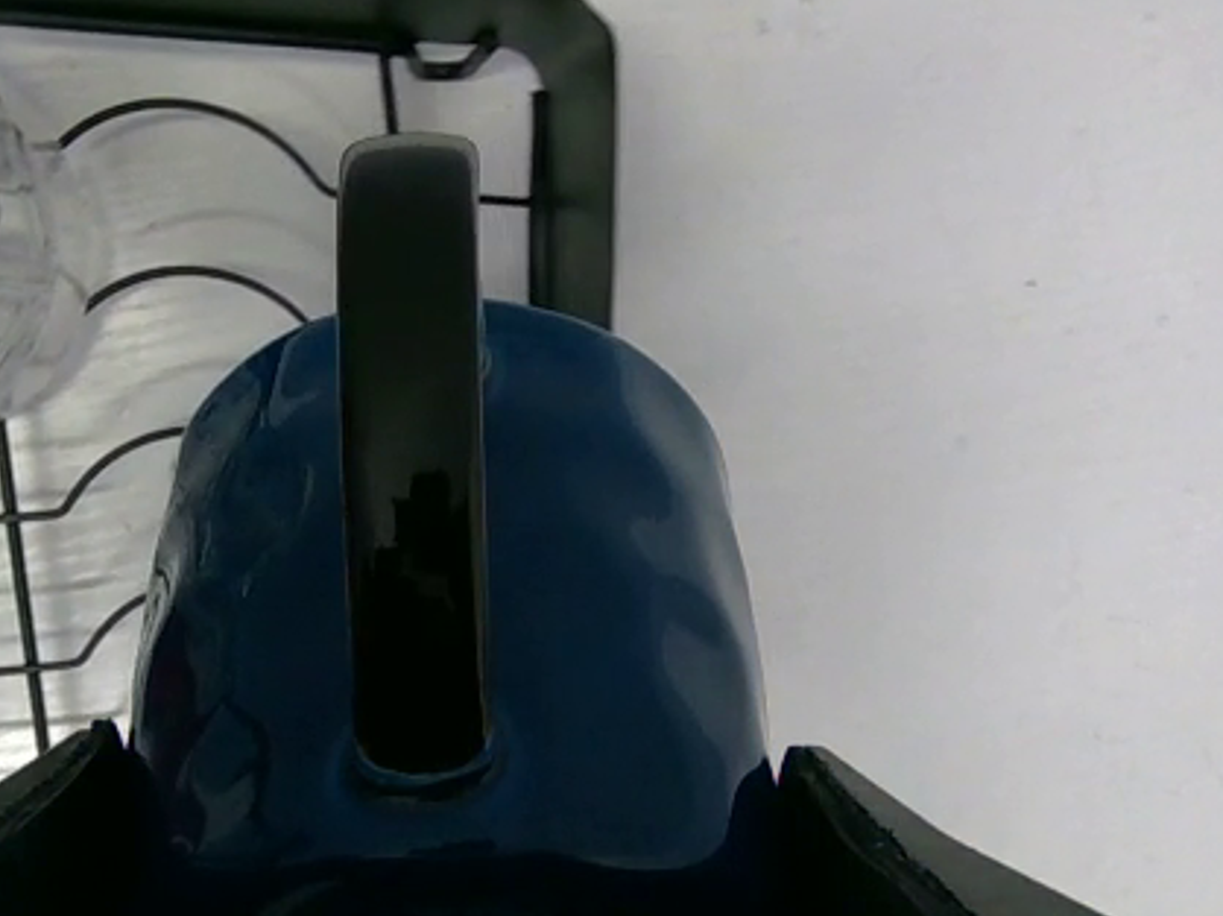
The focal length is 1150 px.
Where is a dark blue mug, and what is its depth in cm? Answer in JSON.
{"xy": [460, 891], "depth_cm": 10.6}
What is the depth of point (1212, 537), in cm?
37.0
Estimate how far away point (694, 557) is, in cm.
13.6
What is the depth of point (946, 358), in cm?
32.9
